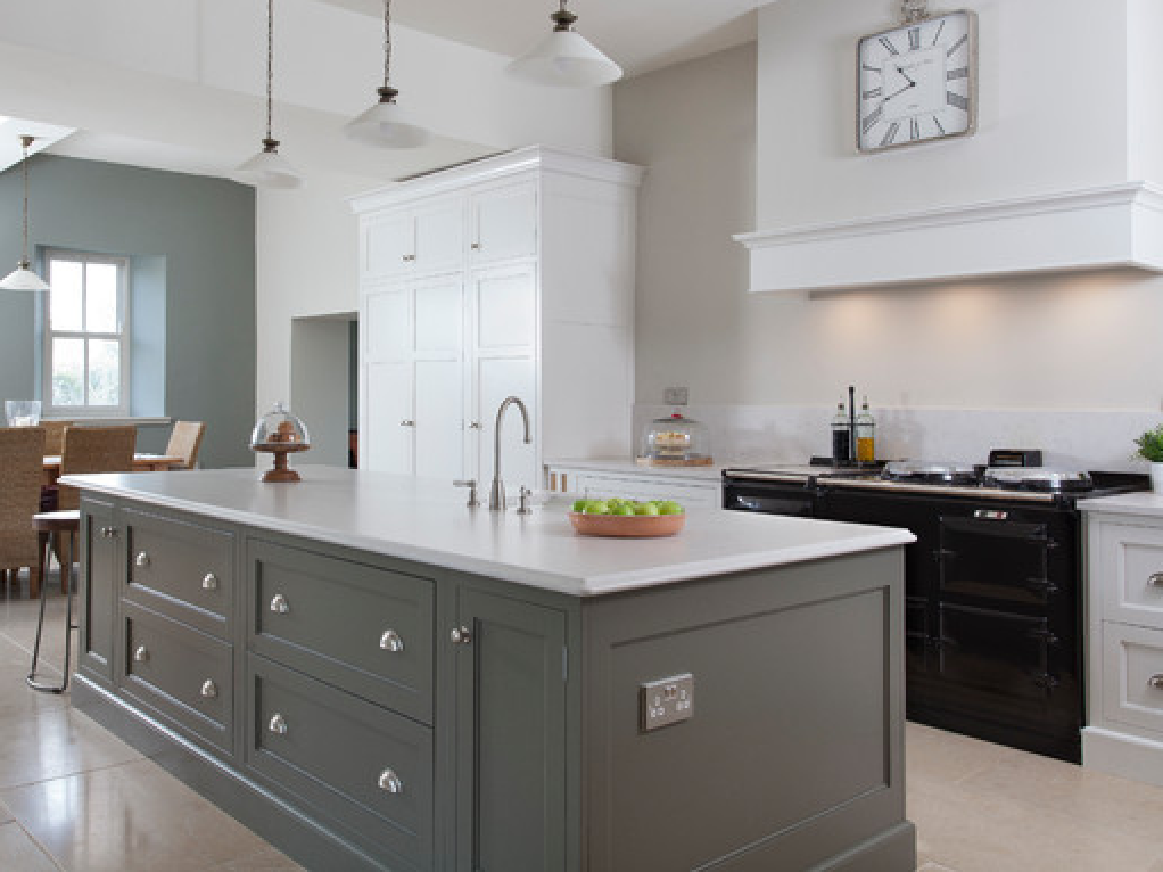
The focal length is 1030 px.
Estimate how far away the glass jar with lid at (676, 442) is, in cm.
503.1
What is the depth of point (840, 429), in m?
4.461
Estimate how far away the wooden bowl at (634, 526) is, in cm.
231.1
